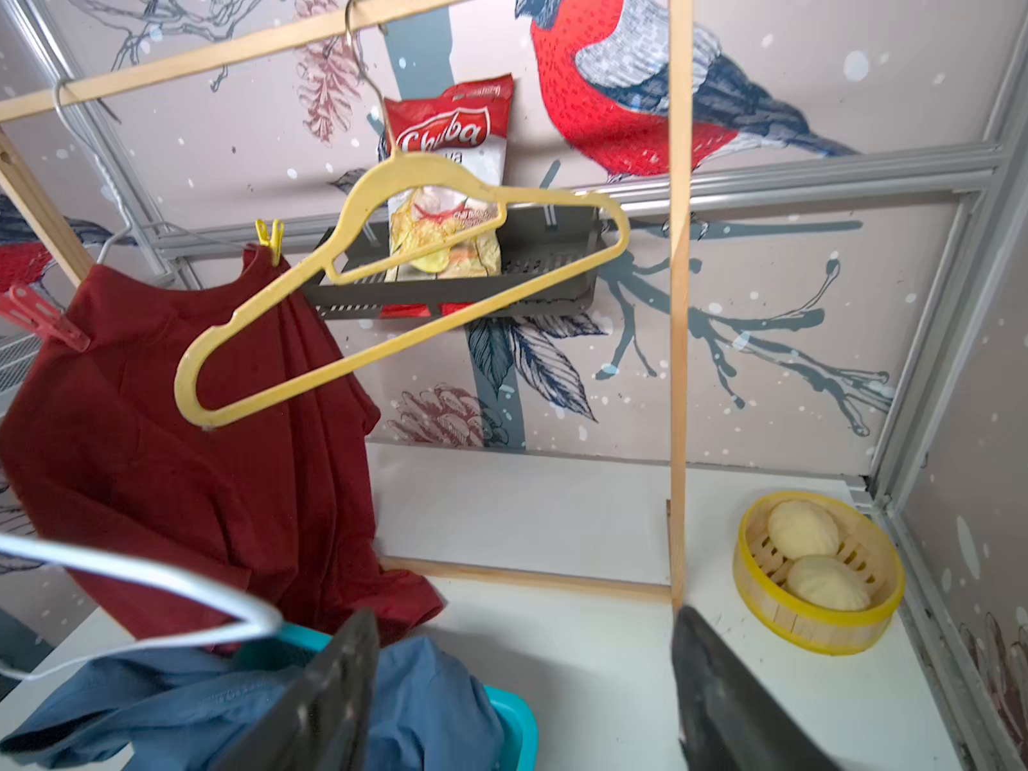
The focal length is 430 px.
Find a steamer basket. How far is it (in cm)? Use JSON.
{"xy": [837, 633], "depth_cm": 45.5}
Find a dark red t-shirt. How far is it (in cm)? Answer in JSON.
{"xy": [242, 502], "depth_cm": 41.0}
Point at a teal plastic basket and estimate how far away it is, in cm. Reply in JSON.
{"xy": [520, 745], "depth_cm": 37.0}
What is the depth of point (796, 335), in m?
0.62
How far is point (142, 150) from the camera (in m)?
0.72
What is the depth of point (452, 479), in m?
0.78
